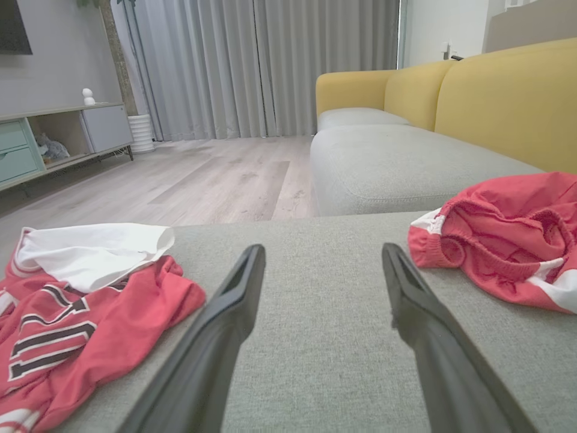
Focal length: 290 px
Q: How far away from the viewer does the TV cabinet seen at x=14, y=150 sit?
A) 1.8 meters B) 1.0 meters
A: A
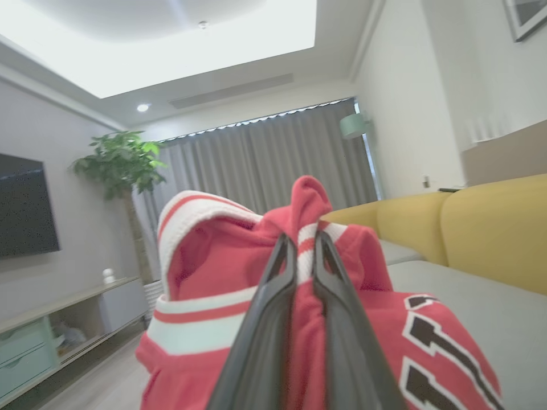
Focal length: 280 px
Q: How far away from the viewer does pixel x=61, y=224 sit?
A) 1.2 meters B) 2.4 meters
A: B
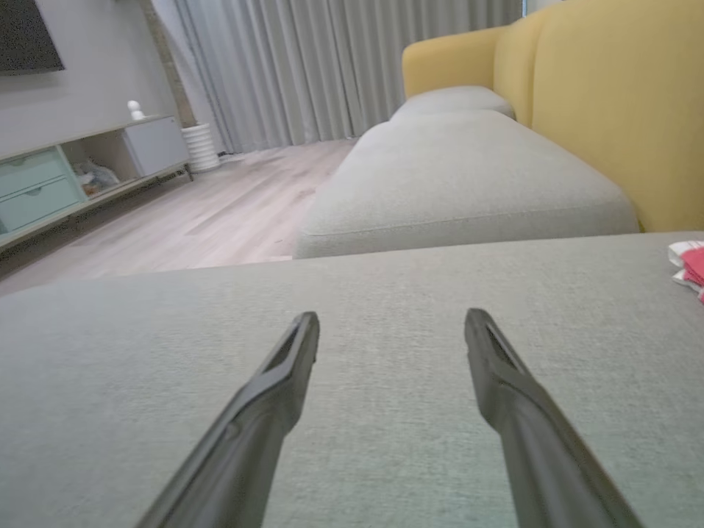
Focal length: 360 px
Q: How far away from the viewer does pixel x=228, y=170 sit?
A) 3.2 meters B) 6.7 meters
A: A
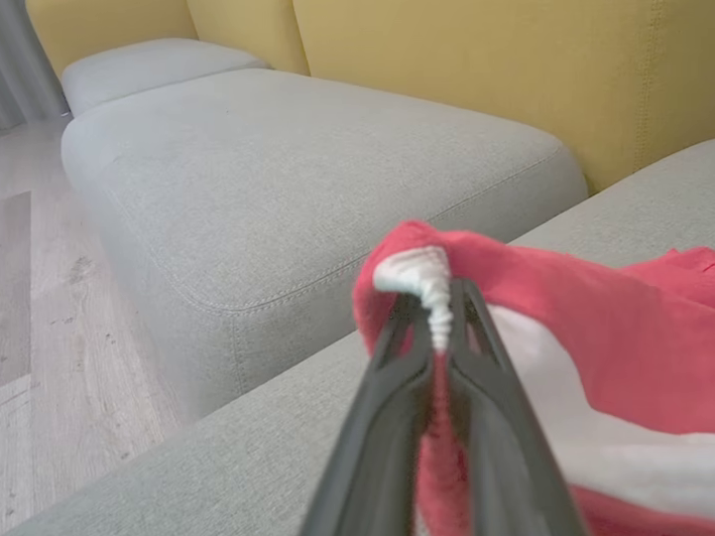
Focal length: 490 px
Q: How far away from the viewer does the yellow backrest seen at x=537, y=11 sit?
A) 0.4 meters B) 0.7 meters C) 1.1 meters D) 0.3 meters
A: B
